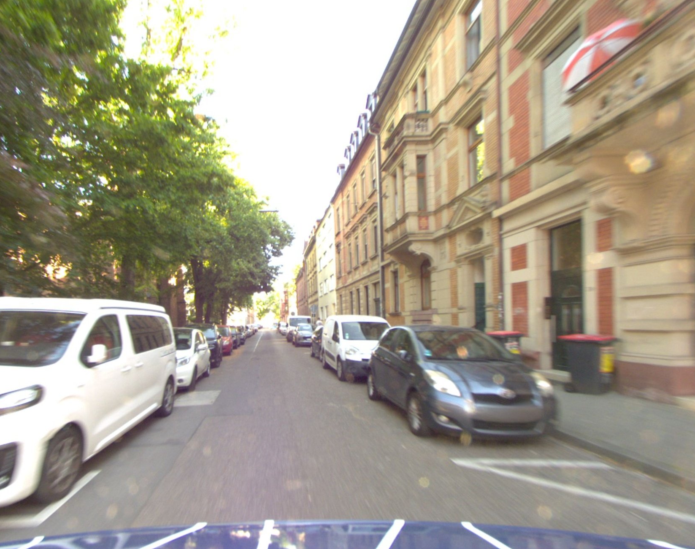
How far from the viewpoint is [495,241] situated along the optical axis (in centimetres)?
1176

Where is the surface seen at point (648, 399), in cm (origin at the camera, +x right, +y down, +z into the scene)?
(467, 206, 702)

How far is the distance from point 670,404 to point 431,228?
945 centimetres

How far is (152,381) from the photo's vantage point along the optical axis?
5.23 m

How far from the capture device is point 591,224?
861 centimetres

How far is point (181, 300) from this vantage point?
5391cm

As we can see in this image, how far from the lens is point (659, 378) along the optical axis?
6912 mm

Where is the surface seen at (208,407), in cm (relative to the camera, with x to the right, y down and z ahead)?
(-287, 271, 726)

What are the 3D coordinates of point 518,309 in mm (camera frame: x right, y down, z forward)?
(4047, 943, 10471)

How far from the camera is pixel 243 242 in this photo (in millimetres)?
21896

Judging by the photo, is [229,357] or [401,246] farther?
[229,357]

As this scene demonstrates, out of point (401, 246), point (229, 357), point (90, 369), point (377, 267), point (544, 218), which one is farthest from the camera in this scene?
point (377, 267)

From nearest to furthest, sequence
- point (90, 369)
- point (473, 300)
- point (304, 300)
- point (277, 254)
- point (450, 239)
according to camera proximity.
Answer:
point (90, 369)
point (473, 300)
point (450, 239)
point (277, 254)
point (304, 300)

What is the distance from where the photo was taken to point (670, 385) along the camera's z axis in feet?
22.1

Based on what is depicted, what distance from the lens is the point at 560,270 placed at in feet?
32.6

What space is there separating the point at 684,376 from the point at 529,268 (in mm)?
3936

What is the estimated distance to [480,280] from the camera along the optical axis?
13367 millimetres

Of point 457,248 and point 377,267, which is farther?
point 377,267

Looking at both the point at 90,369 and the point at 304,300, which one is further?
the point at 304,300

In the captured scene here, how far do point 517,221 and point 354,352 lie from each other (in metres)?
5.10

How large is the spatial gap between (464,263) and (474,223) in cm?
141

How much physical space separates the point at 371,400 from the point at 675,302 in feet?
15.8

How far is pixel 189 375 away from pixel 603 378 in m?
7.94
